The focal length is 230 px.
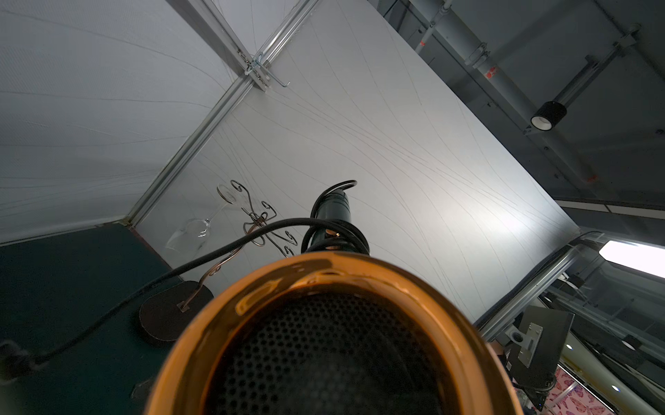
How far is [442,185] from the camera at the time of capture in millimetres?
705

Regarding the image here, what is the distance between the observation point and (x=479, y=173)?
0.698 m

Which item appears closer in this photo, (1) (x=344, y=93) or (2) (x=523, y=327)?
(1) (x=344, y=93)

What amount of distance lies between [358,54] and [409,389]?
76.9cm

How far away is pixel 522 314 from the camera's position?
2.499ft

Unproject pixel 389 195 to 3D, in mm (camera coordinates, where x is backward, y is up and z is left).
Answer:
(-714, 13, -187)

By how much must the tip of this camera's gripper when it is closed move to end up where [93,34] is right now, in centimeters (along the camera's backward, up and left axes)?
(-24.1, 27.6, 34.2)

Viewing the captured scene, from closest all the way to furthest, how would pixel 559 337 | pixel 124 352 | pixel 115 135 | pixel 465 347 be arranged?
pixel 465 347 < pixel 124 352 < pixel 115 135 < pixel 559 337

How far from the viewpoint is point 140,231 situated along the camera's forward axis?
0.722 m

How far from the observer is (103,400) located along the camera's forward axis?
0.387 metres

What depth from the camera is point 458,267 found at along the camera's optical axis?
725 mm

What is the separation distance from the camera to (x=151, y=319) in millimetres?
519

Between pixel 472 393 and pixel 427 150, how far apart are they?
2.365ft

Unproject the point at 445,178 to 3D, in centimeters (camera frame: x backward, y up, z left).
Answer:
(-70.4, 6.3, -35.2)

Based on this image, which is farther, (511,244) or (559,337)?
(511,244)

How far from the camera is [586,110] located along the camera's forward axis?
2139 millimetres

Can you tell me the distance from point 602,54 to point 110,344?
353.0 centimetres

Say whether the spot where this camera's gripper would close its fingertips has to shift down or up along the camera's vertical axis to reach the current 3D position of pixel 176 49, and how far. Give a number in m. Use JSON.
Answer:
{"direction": "up", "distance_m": 0.329}

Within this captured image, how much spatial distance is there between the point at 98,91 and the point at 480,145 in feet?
2.937

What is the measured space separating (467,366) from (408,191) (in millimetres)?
691

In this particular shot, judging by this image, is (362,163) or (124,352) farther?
(362,163)

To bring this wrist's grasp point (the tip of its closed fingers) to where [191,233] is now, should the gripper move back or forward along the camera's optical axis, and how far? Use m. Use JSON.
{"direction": "forward", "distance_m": 0.390}

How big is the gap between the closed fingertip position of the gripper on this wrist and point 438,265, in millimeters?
731

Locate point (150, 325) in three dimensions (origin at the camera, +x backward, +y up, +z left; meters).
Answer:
(-0.508, -0.257, 0.390)

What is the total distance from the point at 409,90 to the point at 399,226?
380mm

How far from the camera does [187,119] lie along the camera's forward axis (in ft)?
2.066

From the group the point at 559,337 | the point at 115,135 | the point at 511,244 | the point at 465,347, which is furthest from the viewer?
the point at 511,244
